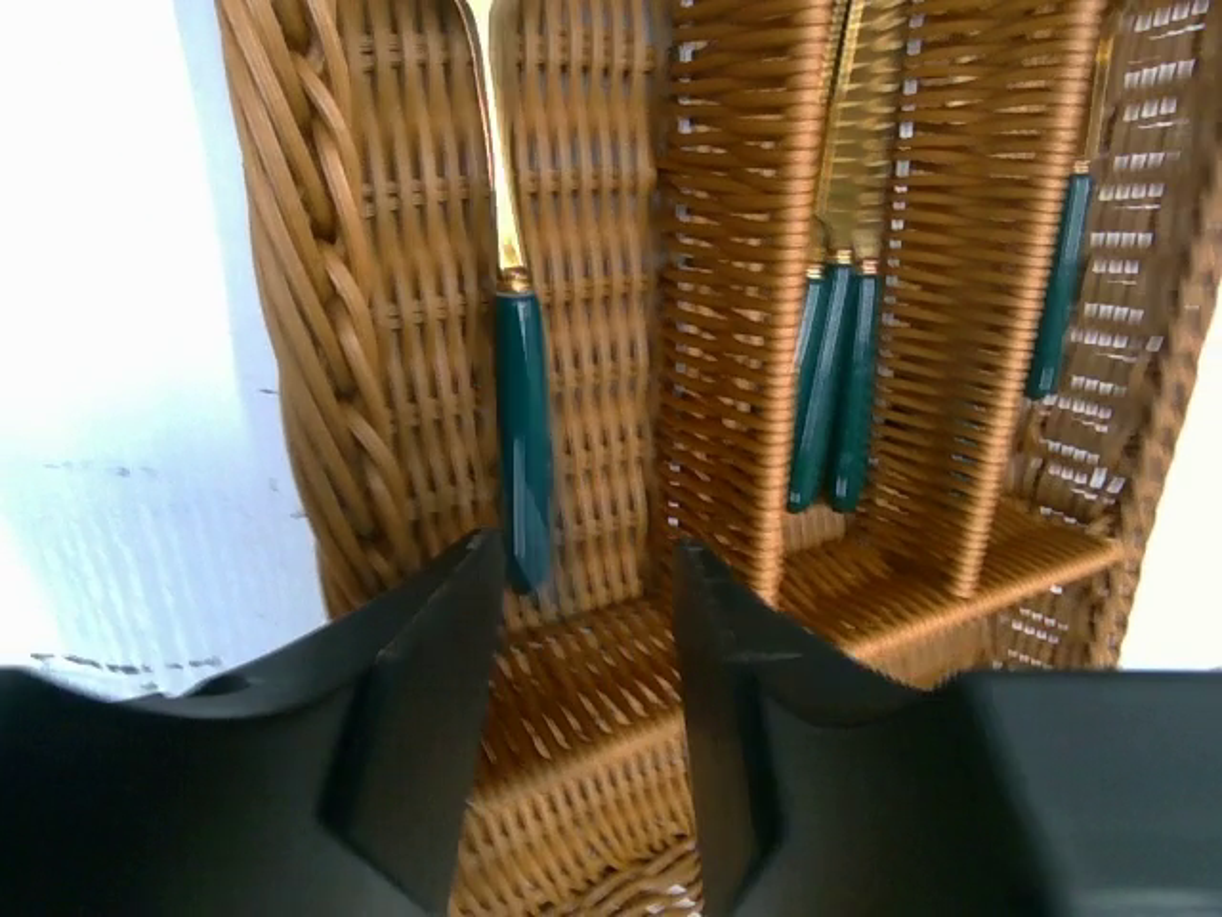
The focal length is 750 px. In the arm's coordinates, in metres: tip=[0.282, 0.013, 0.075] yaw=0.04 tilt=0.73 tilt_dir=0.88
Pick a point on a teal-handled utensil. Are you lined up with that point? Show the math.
Teal-handled utensil: at (518, 440)
Spot straight below the gripper: (475, 461)
Gap right in the picture ≈ 0.008 m
Gap up in the picture ≈ 0.008 m
Picture right, in the arm's axes = (cos(yaw), sin(yaw)) = (cos(0.04), sin(0.04)) = (0.999, 0.040)
Picture up, in the arm's axes = (-sin(yaw), cos(yaw)) = (-0.040, 0.999)
Move = gap right × picture right + gap up × picture up = 0.008 × (0.999, 0.040) + 0.008 × (-0.040, 0.999) = (0.008, 0.008) m
New position = tip + move = (0.282, 0.013) + (0.008, 0.008) = (0.290, 0.021) m
Distance to move = √(0.008² + 0.008²) = 0.011 m
Lined up (within 0.02 m)? 0.011 < 0.02, so yes
